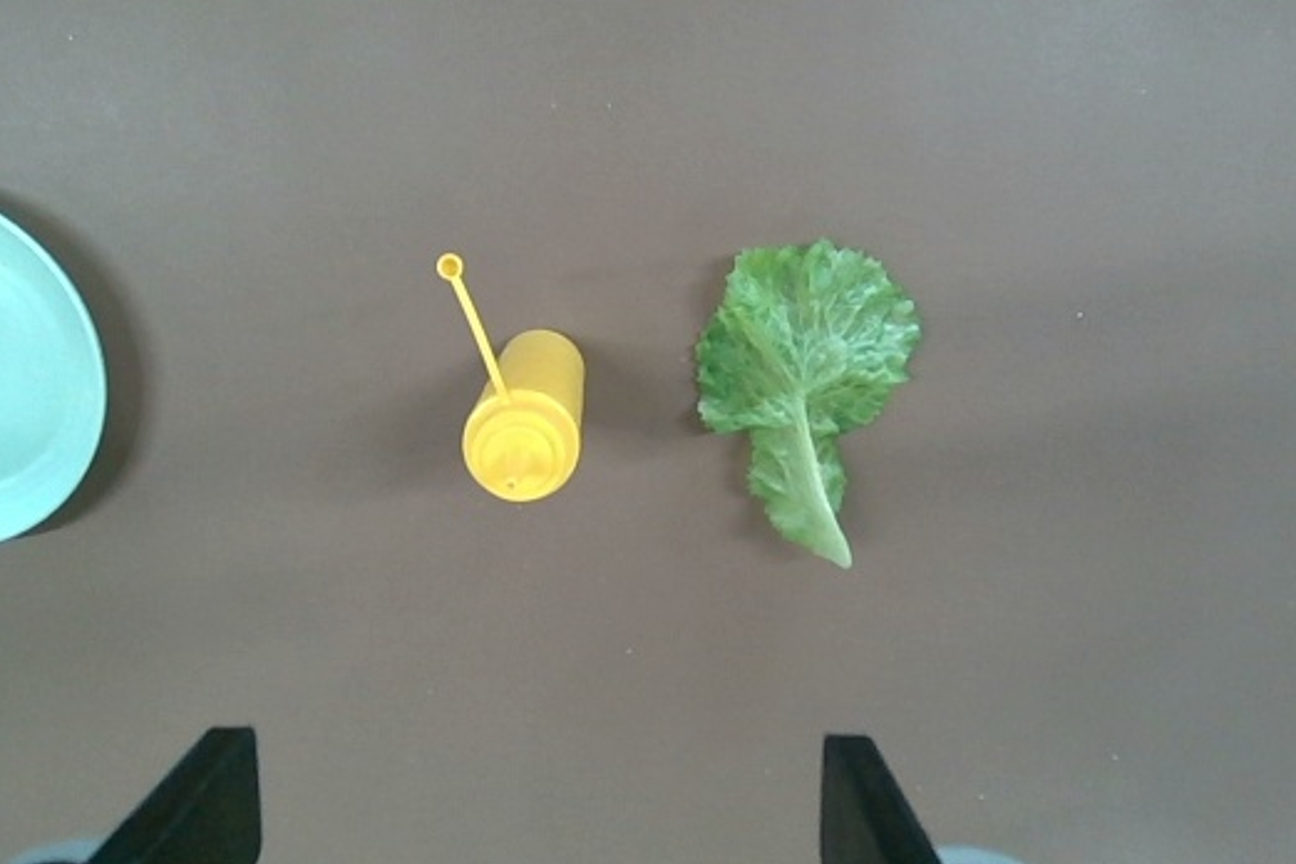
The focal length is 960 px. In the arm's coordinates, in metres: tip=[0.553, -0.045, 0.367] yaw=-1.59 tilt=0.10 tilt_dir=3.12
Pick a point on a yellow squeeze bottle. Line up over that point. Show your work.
Yellow squeeze bottle: pixel (520, 438)
Spot straight below the gripper: (579, 429)
Error right in the picture: about -0.023 m
Error up in the picture: about 0.000 m
Picture right, in the arm's axes = (cos(yaw), sin(yaw)) = (cos(-1.59), sin(-1.59)) = (-0.019, -1.000)
Picture up, in the arm's axes = (-sin(yaw), cos(yaw)) = (1.000, -0.019)
Move = error right * picture right + error up * picture up = -0.023 * (-0.019, -1.000) + 0.000 * (1.000, -0.019) = (0.000, 0.023) m
Goal = tip + move = (0.553, -0.045) + (0.000, 0.023) = (0.553, -0.022) m
Length of the move = sqrt(0.000^2 + 0.023^2) = 0.023 m
Lined up to begin with (within 0.02 m)? 0.023 >= 0.02, so no
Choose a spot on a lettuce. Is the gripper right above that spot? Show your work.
Lettuce: pixel (813, 333)
Spot straight below the gripper: (579, 429)
Error right in the picture: about 0.120 m
Error up in the picture: about 0.019 m
Picture right, in the arm's axes = (cos(yaw), sin(yaw)) = (cos(-1.59), sin(-1.59)) = (-0.019, -1.000)
Picture up, in the arm's axes = (-sin(yaw), cos(yaw)) = (1.000, -0.019)
Move = error right * picture right + error up * picture up = 0.120 * (-0.019, -1.000) + 0.019 * (1.000, -0.019) = (0.017, -0.120) m
Goal = tip + move = (0.553, -0.045) + (0.017, -0.120) = (0.570, -0.165) m
Length of the move = sqrt(0.017^2 + (-0.120)^2) = 0.121 m
Lined up (within 0.02 m)? 0.121 >= 0.02, so no
